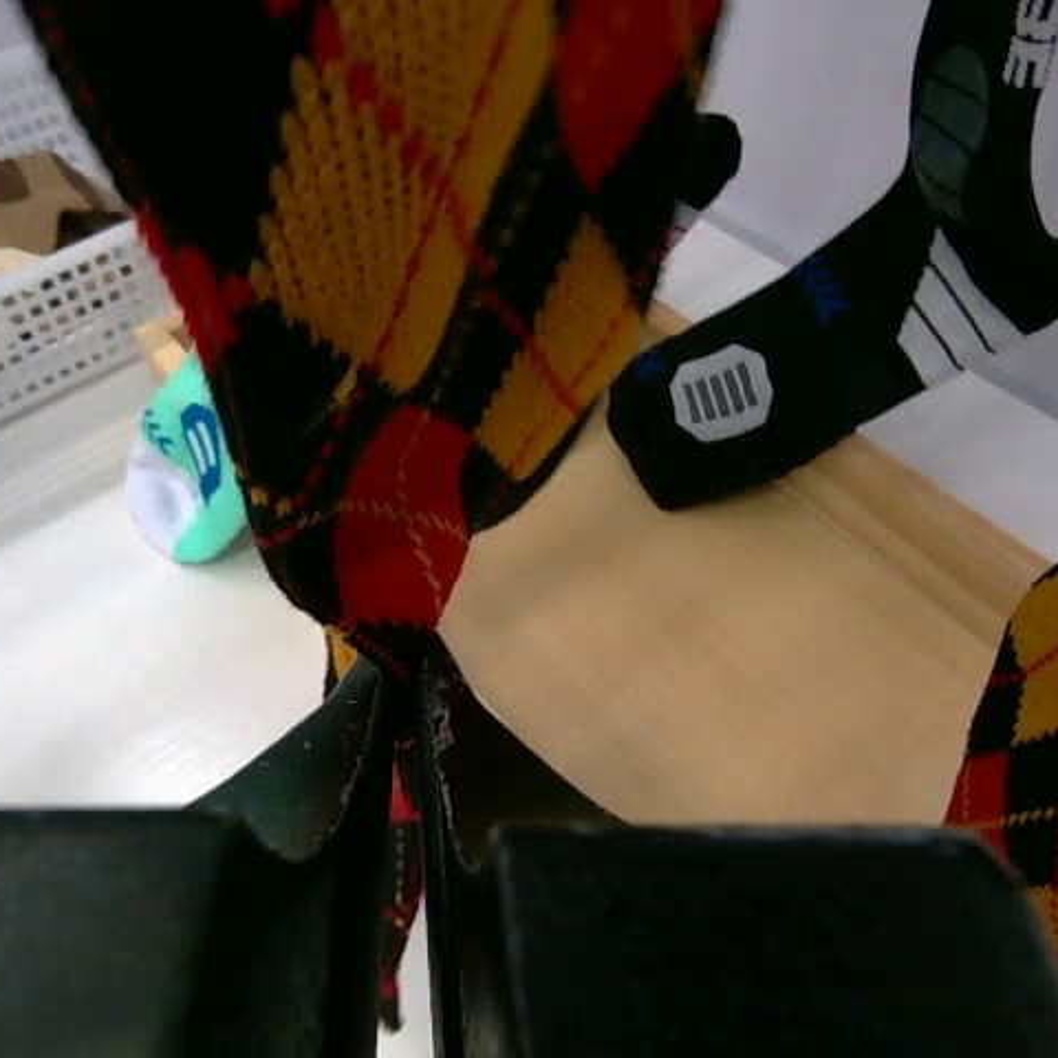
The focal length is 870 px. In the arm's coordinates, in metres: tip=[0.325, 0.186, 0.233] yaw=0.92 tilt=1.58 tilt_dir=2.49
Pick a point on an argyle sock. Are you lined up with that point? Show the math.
Argyle sock: pixel (384, 287)
Where the gripper would land if it went straight down: (436, 971)
Gap right in the image ≈ 0.002 m
Gap up in the image ≈ -0.015 m (measured in the arm's xy plane; from this camera angle, the point appears above the landing spot)
Image right, in the arm's axes = (cos(yaw), sin(yaw)) = (cos(0.92), sin(0.92)) = (0.606, 0.796)
Image up, in the arm's axes = (-sin(yaw), cos(yaw)) = (-0.796, 0.606)
Move = gap right × image right + gap up × image up = 0.002 × (0.606, 0.796) + (-0.015) × (-0.796, 0.606) = (0.013, -0.007) m
Goal = tip + move = (0.325, 0.186) + (0.013, -0.007) = (0.338, 0.179) m
Length of the move = √(0.013² + (-0.007)²) = 0.015 m
Lined up (within 0.02 m)? 0.015 < 0.02, so yes
